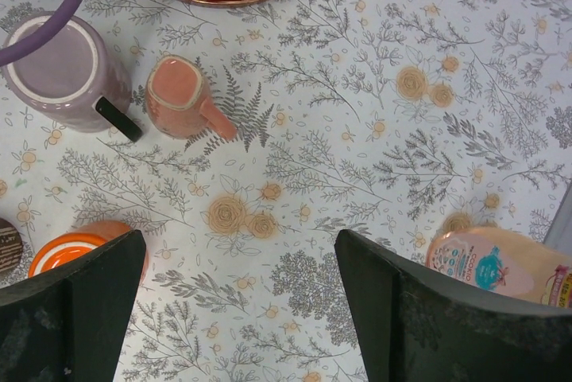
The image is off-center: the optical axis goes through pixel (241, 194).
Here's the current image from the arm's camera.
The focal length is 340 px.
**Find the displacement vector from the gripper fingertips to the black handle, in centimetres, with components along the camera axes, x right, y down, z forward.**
(-11.5, -9.2, 14.4)

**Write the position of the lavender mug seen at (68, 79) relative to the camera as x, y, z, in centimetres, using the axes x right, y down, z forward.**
(-13.9, -9.2, 27.5)

